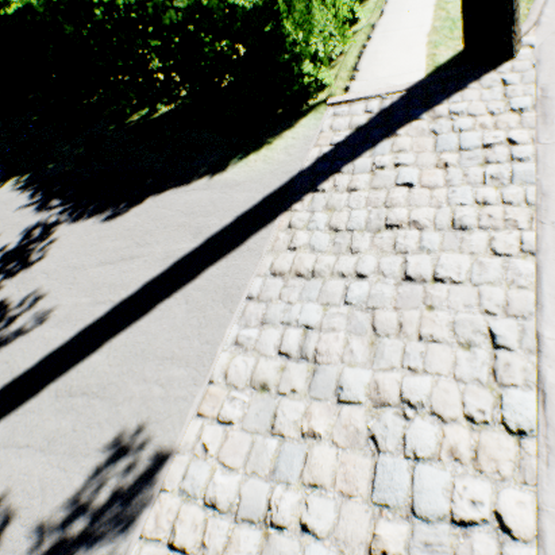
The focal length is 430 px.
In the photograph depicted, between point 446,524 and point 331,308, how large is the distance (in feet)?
7.21

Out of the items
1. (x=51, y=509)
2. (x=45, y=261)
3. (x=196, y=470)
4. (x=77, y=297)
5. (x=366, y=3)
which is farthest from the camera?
(x=366, y=3)

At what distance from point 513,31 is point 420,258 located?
13.8 feet

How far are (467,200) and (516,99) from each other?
2069mm

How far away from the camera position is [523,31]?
627 centimetres

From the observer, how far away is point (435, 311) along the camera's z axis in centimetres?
422

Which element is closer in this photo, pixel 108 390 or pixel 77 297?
pixel 108 390

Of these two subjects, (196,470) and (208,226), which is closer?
(196,470)

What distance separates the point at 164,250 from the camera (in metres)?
6.64

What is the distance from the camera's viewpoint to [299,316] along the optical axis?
193 inches

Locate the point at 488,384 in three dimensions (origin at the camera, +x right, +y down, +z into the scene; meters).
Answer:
(1.83, 0.91, 3.66)

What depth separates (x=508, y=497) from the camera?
10.5 feet

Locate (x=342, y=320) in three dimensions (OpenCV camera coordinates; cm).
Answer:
(71, 44, 462)

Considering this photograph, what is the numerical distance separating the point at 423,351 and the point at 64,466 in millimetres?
3894

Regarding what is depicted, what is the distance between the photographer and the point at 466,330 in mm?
3995

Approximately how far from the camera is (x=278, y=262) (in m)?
5.55

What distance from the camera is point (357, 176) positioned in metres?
5.88

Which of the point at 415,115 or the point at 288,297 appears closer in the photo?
the point at 288,297

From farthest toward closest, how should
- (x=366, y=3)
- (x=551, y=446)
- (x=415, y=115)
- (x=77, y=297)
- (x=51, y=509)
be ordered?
(x=366, y=3) > (x=77, y=297) > (x=415, y=115) > (x=51, y=509) > (x=551, y=446)

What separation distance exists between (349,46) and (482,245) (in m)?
5.97

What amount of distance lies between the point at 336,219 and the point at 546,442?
3317 mm

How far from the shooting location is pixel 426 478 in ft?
11.4

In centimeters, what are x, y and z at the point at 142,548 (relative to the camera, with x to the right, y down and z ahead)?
(-111, 229, 424)
